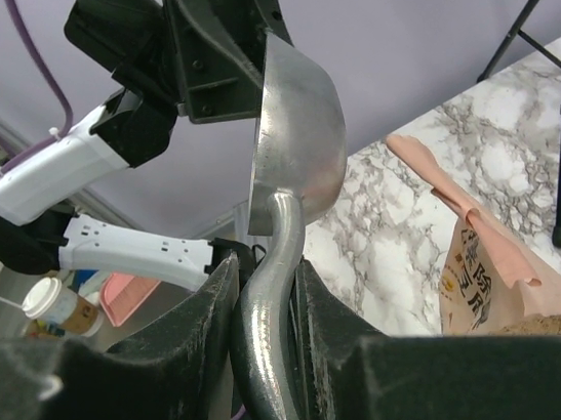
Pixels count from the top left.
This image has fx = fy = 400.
In this image, the depth of the spot at pixel (57, 18) is roughly 60.1 cm.
For the spot at pixel (410, 266) versus the spot at pixel (240, 80), the deeper object is the spot at pixel (410, 266).
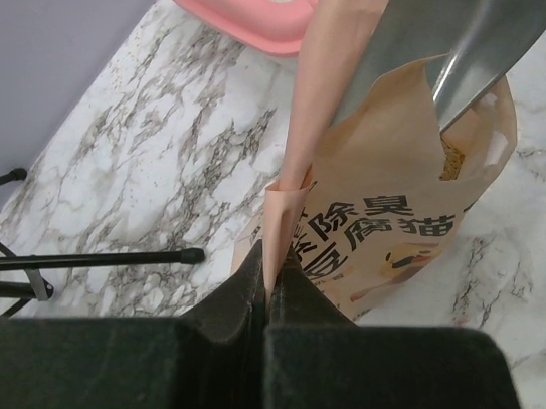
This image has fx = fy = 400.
In this image, the depth of the spot at pixel (81, 44) is roughly 60.4 cm.
For the spot at pixel (211, 24) versus the spot at pixel (429, 199), the deeper object is the spot at pixel (211, 24).
